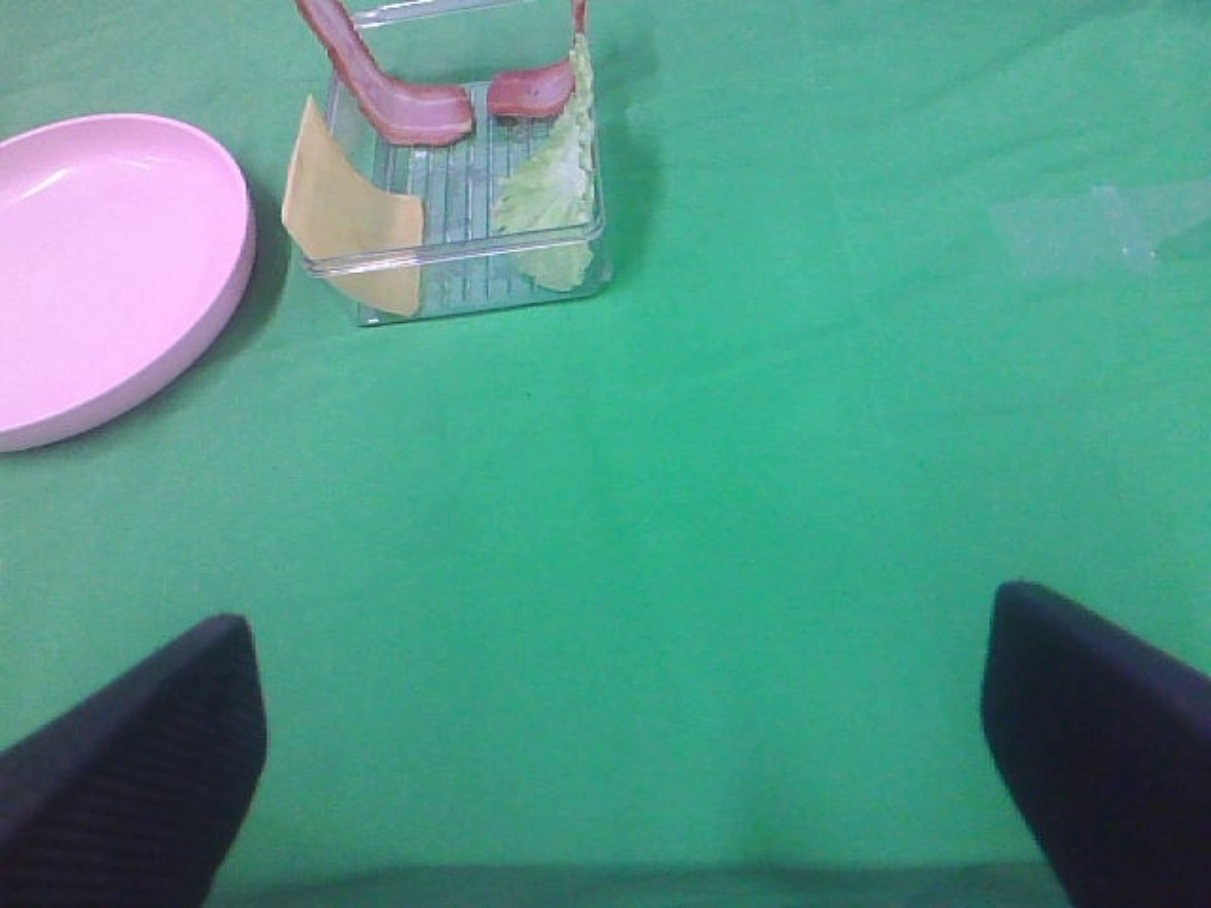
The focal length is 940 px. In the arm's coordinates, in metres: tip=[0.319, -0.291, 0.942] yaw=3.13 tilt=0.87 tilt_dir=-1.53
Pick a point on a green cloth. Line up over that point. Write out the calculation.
Green cloth: at (612, 577)
Where the gripper would land: (631, 836)
Offset right in the image ≈ -0.006 m
Offset up in the image ≈ 0.090 m
Image right, in the arm's axes = (cos(yaw), sin(yaw)) = (cos(3.13), sin(3.13)) = (-1.000, 0.012)
Image up, in the arm's axes = (-sin(yaw), cos(yaw)) = (-0.012, -1.000)
Move = offset right × image right + offset up × image up = -0.006 × (-1.000, 0.012) + 0.090 × (-0.012, -1.000) = (0.005, -0.090) m
Target = tip + move = (0.319, -0.291) + (0.005, -0.090) = (0.324, -0.381) m
Distance to move = √(0.005² + (-0.090)²) = 0.090 m
Lined up before the move (within 0.02 m)? 0.090 ≥ 0.02, so no
